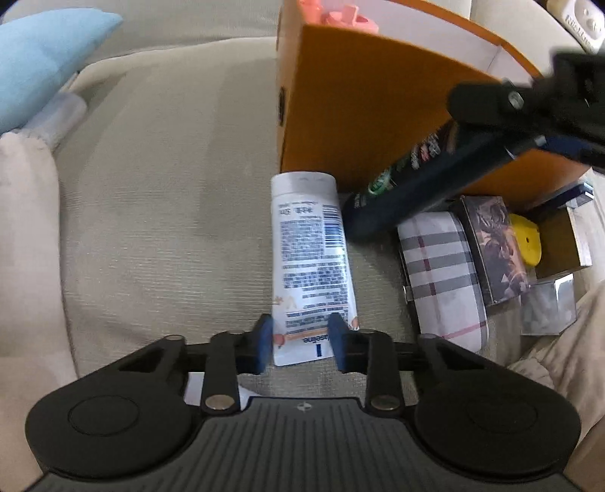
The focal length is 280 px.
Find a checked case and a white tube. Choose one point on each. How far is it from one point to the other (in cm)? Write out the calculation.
Checked case: at (442, 272), depth ≈ 16.3 cm
White tube: at (310, 257), depth ≈ 15.3 cm
Gap in the image plane ≈ 8.5 cm
Depth gap = 16.3 - 15.3 = 1.0 cm
Distance = sqrt(gap in the image plane^2 + depth gap^2) = sqrt(8.5^2 + 1.0^2) = 8.6 cm
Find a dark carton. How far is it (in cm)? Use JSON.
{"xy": [495, 246], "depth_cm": 17.2}
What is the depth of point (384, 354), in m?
0.083
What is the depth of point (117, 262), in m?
0.156
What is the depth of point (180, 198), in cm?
18.1
